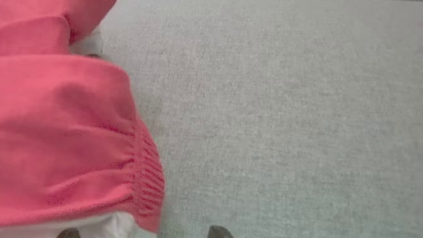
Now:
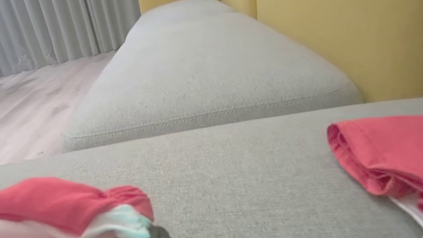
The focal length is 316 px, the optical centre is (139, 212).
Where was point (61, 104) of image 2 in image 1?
out of view
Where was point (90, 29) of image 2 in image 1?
out of view
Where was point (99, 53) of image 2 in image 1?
out of view
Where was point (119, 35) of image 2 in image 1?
out of view
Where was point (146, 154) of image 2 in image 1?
[228, 6]
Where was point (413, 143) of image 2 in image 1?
out of view
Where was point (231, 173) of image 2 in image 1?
[339, 37]
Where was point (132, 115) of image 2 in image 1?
out of view
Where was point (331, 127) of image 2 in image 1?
out of view
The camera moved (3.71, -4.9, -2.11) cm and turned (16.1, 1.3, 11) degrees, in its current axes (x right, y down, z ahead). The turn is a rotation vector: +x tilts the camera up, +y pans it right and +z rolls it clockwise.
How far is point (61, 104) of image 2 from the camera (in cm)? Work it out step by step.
In image 1: out of view, so can't triangulate
Depth by eye ≈ 206.2 cm
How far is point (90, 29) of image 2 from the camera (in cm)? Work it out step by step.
In image 1: out of view, so can't triangulate
Depth by eye ≈ 328.4 cm
